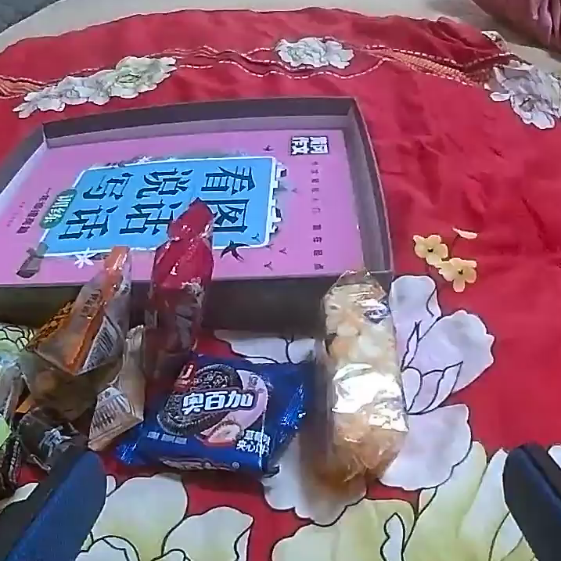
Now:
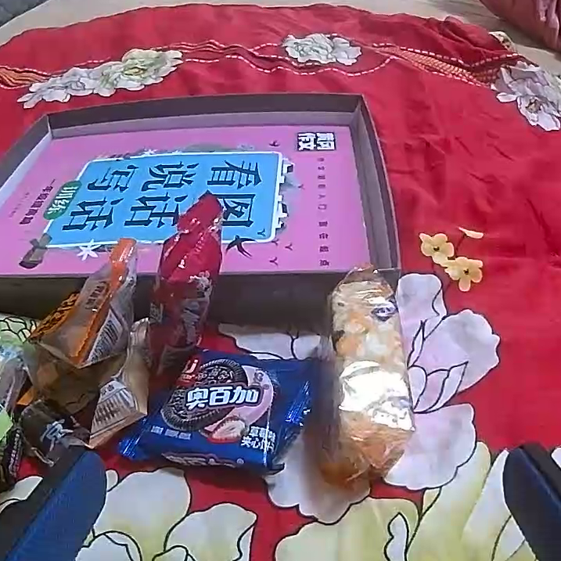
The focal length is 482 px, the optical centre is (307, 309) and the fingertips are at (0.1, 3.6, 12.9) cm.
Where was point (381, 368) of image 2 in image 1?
[373, 369]
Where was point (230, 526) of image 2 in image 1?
[227, 529]
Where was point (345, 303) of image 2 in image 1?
[337, 306]
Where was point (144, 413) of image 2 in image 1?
[140, 419]
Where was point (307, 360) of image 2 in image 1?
[302, 363]
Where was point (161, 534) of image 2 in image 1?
[159, 538]
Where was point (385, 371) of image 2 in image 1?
[378, 372]
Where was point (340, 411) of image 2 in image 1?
[334, 414]
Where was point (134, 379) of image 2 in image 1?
[130, 385]
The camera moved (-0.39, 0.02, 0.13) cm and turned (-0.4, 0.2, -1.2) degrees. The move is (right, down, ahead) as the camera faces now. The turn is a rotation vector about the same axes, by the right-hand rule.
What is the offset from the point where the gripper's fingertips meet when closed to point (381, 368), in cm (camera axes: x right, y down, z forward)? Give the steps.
In image 1: (373, 369)
Lens distortion: small
Without the rotation = (373, 369) rotated by (0.4, -0.2, 1.2) degrees = (370, 367)
Shift in x = 370 - 381 = -11 px
Pixels from centre = 370 - 307 = 63 px
Depth = (focal length × move right - pixels from centre × move ahead) / shift = (482 × (-0.39) - 63 × 0.13) / (-11) = (-187.98 - 8.19) / (-11) = -196.17 / (-11) = 17.8 cm
Right of the camera = (x - centre x) × depth / focal length = (381 - 307) × 17.8 / 482 = 2.7 cm
Down from the camera = (y - centre y) × depth / focal length = (368 - 309) × 17.8 / 482 = 2.2 cm
Offset = (right, down, depth) - fingertips = (2.7, 2.2, 17.8) - (0.1, 3.6, 12.9) = (2.6, -1.4, 4.9) cm
Between the fingers? no
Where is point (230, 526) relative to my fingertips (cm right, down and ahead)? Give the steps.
In image 1: (227, 529)
Lens distortion: too large to triangulate
Estimated depth ≈ 17.7 cm
Right of the camera ≈ -3.1 cm
Down from the camera ≈ 8.6 cm
Offset = (right, down, depth) - fingertips = (-3.1, 8.6, 17.7) - (0.1, 3.6, 12.9) = (-3.2, 5.0, 4.8) cm
Between the fingers? no
